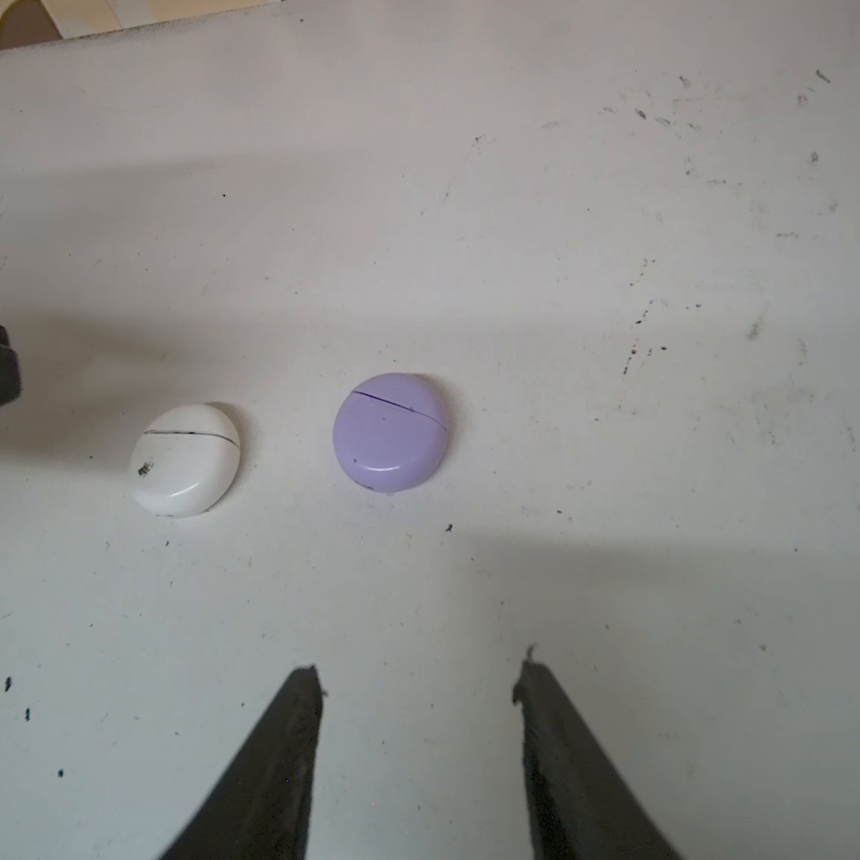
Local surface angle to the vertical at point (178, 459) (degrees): 84
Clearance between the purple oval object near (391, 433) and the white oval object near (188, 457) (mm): 48
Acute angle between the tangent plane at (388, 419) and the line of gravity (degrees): 85
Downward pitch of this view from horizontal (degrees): 61
